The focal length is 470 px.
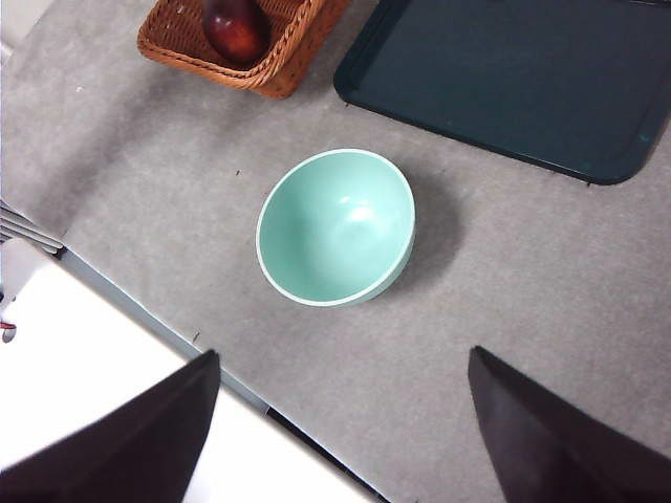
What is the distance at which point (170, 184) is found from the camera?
0.482m

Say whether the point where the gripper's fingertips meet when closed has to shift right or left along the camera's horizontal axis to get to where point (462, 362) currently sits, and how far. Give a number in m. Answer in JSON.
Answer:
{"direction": "right", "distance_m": 0.080}

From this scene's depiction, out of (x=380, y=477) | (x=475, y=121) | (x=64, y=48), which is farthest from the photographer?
(x=64, y=48)

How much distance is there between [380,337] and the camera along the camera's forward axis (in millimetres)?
349

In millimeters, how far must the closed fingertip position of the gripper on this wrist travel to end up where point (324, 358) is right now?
241

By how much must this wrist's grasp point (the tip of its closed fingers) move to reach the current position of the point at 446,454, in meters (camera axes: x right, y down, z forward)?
(0.065, 0.102, 0.183)

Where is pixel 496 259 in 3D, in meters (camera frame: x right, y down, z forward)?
(0.109, 0.007, 0.338)

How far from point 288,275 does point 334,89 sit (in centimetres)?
19.5

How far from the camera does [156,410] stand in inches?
3.54

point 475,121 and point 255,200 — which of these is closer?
point 475,121

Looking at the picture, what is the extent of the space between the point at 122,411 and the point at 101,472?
0.018 meters

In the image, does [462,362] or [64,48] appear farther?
[64,48]

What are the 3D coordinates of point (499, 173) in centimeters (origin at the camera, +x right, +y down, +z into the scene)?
(11.8, -5.8, 36.0)

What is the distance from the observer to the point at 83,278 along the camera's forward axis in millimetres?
484

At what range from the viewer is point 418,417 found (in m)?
0.319

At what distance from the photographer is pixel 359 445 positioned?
0.327 meters

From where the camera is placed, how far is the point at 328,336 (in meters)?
0.364

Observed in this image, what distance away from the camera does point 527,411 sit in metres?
0.089

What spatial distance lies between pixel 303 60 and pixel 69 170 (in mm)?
307

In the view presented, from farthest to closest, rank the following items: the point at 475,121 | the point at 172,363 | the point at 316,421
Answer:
the point at 172,363 → the point at 475,121 → the point at 316,421

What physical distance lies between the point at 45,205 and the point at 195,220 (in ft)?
0.711

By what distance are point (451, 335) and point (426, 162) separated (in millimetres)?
143

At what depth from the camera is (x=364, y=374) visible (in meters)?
0.343

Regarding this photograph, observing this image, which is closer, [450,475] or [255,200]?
[450,475]

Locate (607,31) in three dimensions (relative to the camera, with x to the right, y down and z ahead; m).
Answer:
(0.203, -0.168, 0.365)

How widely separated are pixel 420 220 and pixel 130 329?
0.280 metres

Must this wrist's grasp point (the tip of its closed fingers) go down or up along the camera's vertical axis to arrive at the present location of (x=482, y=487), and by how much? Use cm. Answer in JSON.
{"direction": "down", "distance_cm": 11.7}
